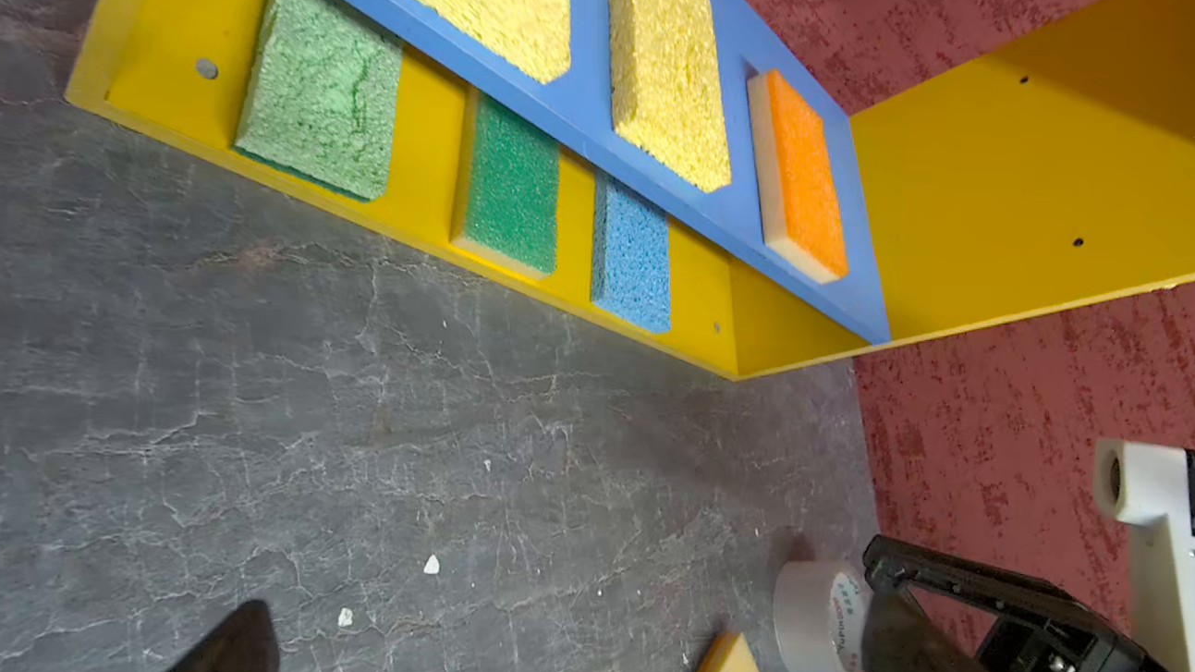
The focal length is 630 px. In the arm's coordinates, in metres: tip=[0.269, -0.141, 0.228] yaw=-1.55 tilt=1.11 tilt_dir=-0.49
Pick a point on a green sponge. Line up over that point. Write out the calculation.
Green sponge: pixel (321, 103)
Where the gripper would land: (153, 610)
Offset right in the image ~ 0.014 m
Offset up in the image ~ 0.212 m
Image right, in the arm's axes = (cos(yaw), sin(yaw)) = (cos(-1.55), sin(-1.55)) = (0.021, -1.000)
Image up, in the arm's axes = (-sin(yaw), cos(yaw)) = (1.000, 0.021)
Move = offset right * image right + offset up * image up = 0.014 * (0.021, -1.000) + 0.212 * (1.000, 0.021) = (0.212, -0.010) m
New position = tip + move = (0.269, -0.141) + (0.212, -0.010) = (0.481, -0.151) m
Distance to move = sqrt(0.212**2 + (-0.010)**2) = 0.212 m
Lined up before moving (within 0.02 m)? 0.212 >= 0.02, so no
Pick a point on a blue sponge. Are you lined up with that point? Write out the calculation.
Blue sponge: pixel (628, 287)
Where the gripper would land: (153, 610)
Offset right in the image ~ 0.255 m
Offset up in the image ~ 0.193 m
Image right, in the arm's axes = (cos(yaw), sin(yaw)) = (cos(-1.55), sin(-1.55)) = (0.021, -1.000)
Image up, in the arm's axes = (-sin(yaw), cos(yaw)) = (1.000, 0.021)
Move = offset right * image right + offset up * image up = 0.255 * (0.021, -1.000) + 0.193 * (1.000, 0.021) = (0.198, -0.251) m
New position = tip + move = (0.269, -0.141) + (0.198, -0.251) = (0.467, -0.392) m
Distance to move = sqrt(0.198**2 + (-0.251)**2) = 0.320 m
Lined up (within 0.02 m)? 0.320 >= 0.02, so no
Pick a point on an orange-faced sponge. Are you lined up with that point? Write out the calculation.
Orange-faced sponge: pixel (801, 211)
Where the gripper would land: (153, 610)
Offset right in the image ~ 0.249 m
Offset up in the image ~ 0.193 m
Image right, in the arm's axes = (cos(yaw), sin(yaw)) = (cos(-1.55), sin(-1.55)) = (0.021, -1.000)
Image up, in the arm's axes = (-sin(yaw), cos(yaw)) = (1.000, 0.021)
Move = offset right * image right + offset up * image up = 0.249 * (0.021, -1.000) + 0.193 * (1.000, 0.021) = (0.198, -0.245) m
New position = tip + move = (0.269, -0.141) + (0.198, -0.245) = (0.467, -0.386) m
Distance to move = sqrt(0.198**2 + (-0.245)**2) = 0.315 m
Lined up (within 0.02 m)? 0.315 >= 0.02, so no
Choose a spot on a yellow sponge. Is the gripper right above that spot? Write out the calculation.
Yellow sponge: pixel (660, 6)
Where the gripper would land: (153, 610)
Offset right in the image ~ 0.127 m
Offset up in the image ~ 0.258 m
Image right, in the arm's axes = (cos(yaw), sin(yaw)) = (cos(-1.55), sin(-1.55)) = (0.021, -1.000)
Image up, in the arm's axes = (-sin(yaw), cos(yaw)) = (1.000, 0.021)
Move = offset right * image right + offset up * image up = 0.127 * (0.021, -1.000) + 0.258 * (1.000, 0.021) = (0.261, -0.122) m
New position = tip + move = (0.269, -0.141) + (0.261, -0.122) = (0.530, -0.263) m
Distance to move = sqrt(0.261**2 + (-0.122)**2) = 0.288 m
Lined up (within 0.02 m)? 0.288 >= 0.02, so no
